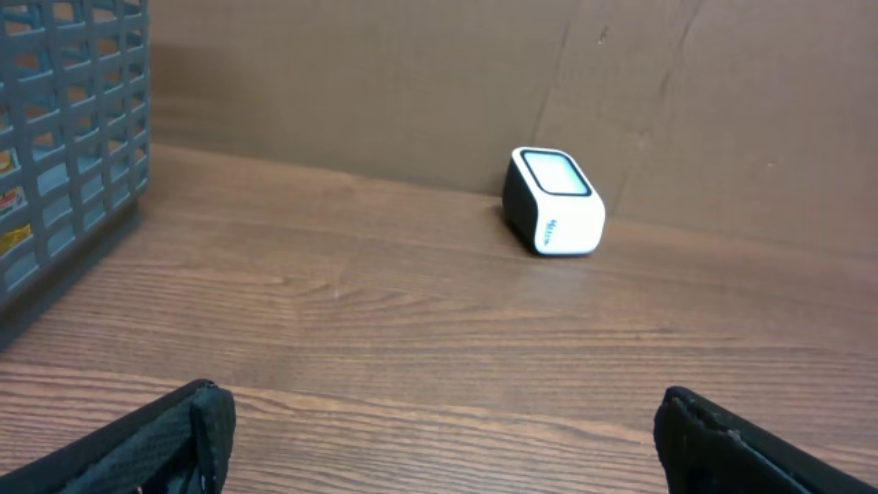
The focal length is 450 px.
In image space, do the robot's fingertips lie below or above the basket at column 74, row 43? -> In the picture, the robot's fingertips are below the basket at column 74, row 43.
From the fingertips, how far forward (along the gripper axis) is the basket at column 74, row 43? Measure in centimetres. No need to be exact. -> The basket at column 74, row 43: 23 cm.
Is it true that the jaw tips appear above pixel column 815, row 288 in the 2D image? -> No.
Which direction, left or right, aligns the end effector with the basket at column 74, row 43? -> It's left for the basket at column 74, row 43.
